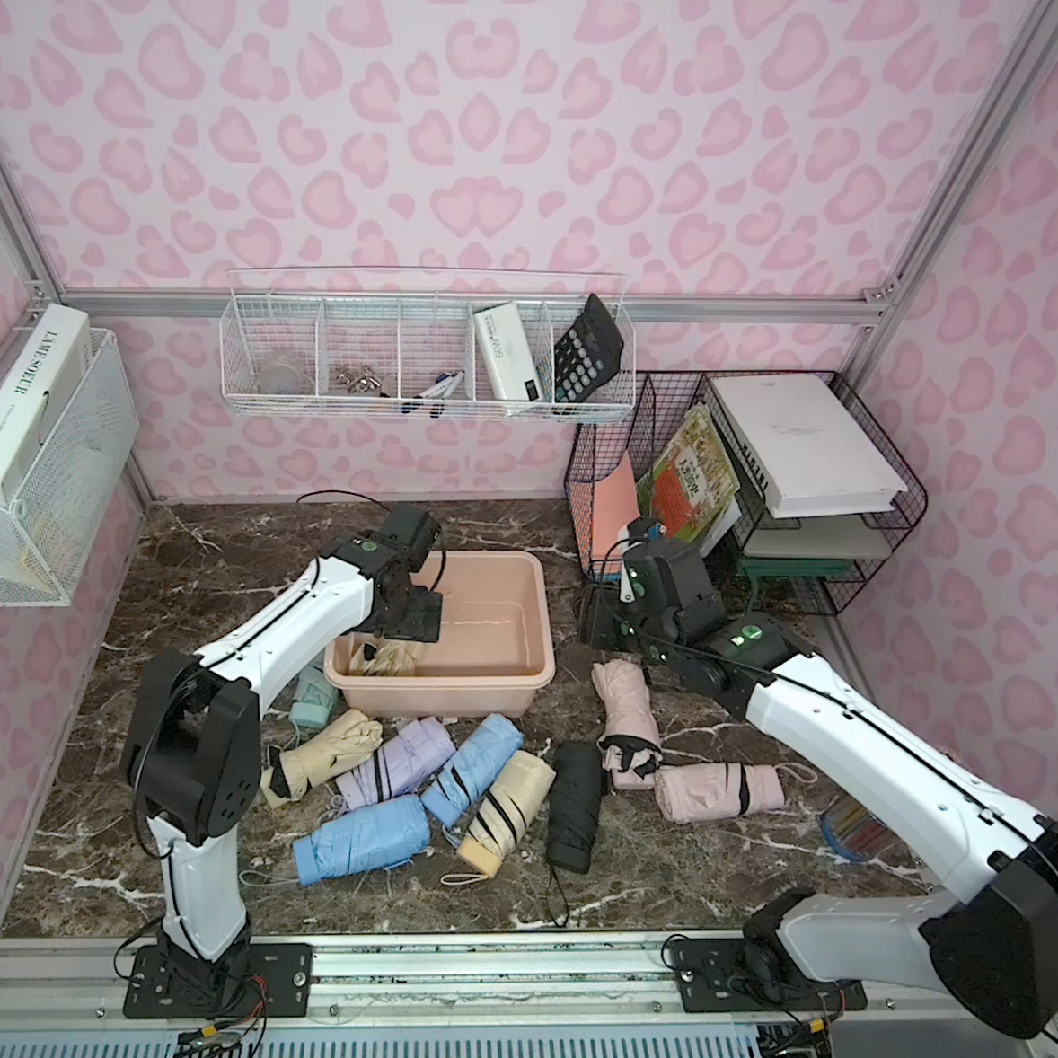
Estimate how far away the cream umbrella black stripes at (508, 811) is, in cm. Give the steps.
Physical span: about 16.2 cm
Edge pixels: (475, 869), (542, 753)
Span in the image = sqrt((542 - 475)^2 + (869 - 753)^2) = 134 px
Focal length: about 670 px
Depth = focal length * physical span / span in the image = 670 * 16.2 / 134 = 81.0 cm
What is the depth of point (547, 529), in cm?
118.5
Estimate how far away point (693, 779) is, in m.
0.85
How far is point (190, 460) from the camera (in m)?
1.22
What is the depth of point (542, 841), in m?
0.85
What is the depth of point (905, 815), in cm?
45.5
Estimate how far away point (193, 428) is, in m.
1.17
